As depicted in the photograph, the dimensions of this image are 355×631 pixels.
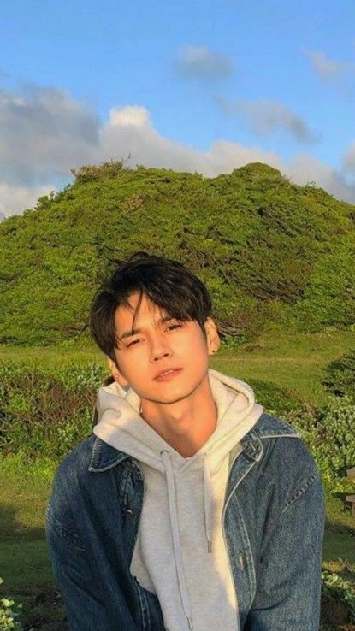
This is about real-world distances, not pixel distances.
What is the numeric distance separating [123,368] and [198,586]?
0.56 meters

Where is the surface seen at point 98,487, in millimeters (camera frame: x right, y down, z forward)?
(-183, 400, 2186)

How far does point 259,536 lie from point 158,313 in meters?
0.58

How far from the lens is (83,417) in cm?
1234

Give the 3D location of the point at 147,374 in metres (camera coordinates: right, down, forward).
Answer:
(-0.07, 0.14, 2.30)

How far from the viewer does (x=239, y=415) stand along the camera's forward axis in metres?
2.22

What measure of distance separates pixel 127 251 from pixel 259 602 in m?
25.8

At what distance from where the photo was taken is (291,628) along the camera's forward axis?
6.94 ft

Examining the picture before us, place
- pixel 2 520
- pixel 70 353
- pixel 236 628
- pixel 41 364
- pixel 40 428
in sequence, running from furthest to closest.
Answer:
pixel 70 353 > pixel 41 364 > pixel 40 428 > pixel 2 520 > pixel 236 628

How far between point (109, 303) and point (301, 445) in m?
0.59

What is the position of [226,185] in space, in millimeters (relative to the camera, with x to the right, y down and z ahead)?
(1498, -3981, 28695)

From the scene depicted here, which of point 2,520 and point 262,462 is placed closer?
point 262,462

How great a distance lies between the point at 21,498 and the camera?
10559mm

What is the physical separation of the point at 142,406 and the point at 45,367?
11.7 meters

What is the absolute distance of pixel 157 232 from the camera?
2796cm

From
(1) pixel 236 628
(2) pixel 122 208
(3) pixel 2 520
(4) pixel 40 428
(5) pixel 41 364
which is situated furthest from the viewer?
(2) pixel 122 208

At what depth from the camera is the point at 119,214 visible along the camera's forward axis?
94.0 ft

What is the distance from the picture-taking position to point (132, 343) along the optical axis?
2.32 meters

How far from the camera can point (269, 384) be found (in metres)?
14.2

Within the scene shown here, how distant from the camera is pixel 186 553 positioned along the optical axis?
2164 mm

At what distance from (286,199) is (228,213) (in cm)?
176

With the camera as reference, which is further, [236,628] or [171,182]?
[171,182]

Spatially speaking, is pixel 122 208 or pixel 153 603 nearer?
pixel 153 603
